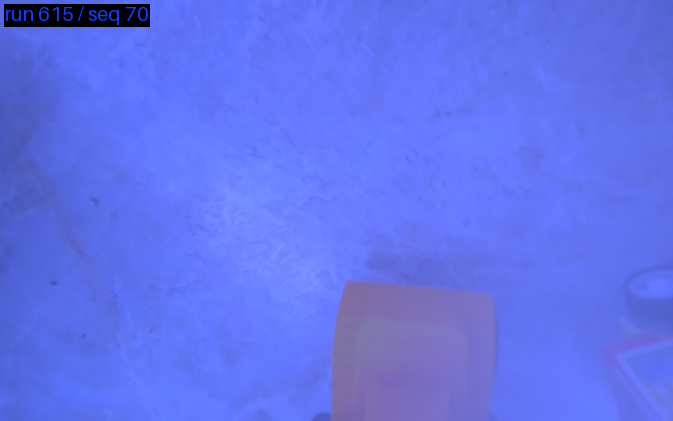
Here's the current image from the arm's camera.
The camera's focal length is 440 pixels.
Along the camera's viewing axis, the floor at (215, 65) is 94 mm out.
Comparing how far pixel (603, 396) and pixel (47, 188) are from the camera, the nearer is pixel (603, 396).
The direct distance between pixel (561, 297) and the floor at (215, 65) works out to 84 mm.
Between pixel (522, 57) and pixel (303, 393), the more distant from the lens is pixel (303, 393).
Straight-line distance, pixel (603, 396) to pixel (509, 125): 58 mm.
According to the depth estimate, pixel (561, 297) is 86 mm from the camera.
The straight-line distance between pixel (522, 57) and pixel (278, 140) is 51 mm.
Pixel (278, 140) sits 94 mm from the camera.
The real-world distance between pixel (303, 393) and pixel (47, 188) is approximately 71 mm.
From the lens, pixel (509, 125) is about 82 mm away.
